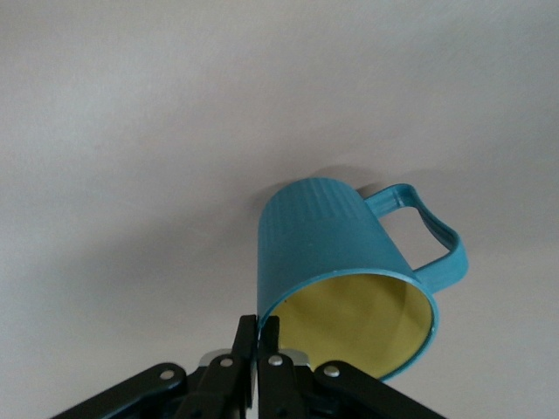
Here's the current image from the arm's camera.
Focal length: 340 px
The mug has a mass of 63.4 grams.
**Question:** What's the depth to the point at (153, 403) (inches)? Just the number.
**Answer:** 4.0

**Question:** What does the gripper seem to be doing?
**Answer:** Grasping a mug by its rim

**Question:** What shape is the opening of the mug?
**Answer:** The opening of the mug is round.

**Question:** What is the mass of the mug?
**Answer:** The mug has a mass of 63.4 grams.

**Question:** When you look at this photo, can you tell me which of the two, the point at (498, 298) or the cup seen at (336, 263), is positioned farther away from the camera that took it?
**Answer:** point at (498, 298)

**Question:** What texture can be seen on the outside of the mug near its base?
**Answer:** The outside of the mug has fine ridges near its base.

